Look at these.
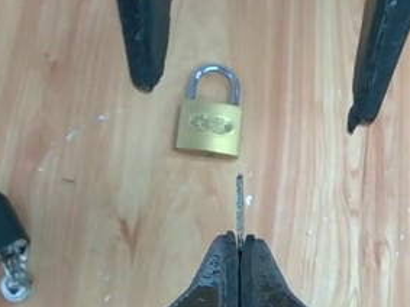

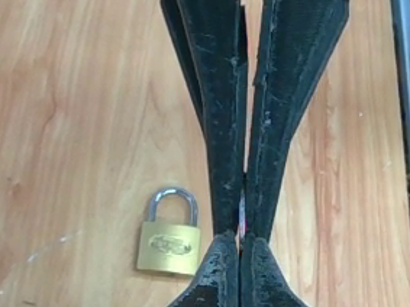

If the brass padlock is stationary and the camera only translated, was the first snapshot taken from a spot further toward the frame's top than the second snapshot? No.
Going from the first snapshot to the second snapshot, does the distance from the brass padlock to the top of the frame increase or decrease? Increase.
